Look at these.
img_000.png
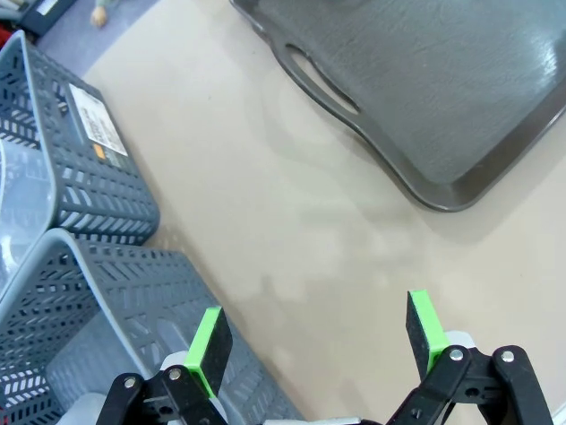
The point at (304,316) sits 0.240 metres from the camera.
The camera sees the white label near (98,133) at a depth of 0.245 metres.
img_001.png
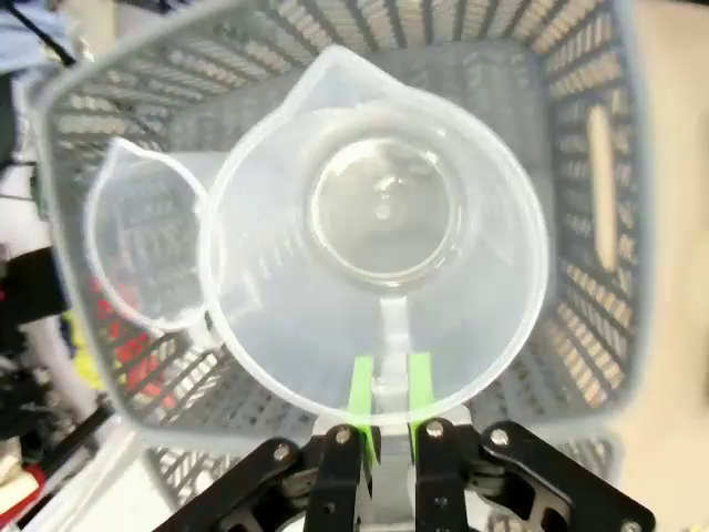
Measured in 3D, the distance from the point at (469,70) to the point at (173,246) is 0.229 metres.
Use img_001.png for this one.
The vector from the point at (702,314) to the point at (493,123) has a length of 0.248 metres.
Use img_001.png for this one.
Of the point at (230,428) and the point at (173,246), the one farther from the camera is the point at (173,246).
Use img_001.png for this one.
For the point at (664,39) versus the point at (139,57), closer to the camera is the point at (139,57).
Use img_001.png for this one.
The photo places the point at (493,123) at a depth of 0.243 metres.
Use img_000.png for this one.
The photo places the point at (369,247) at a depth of 0.233 metres.
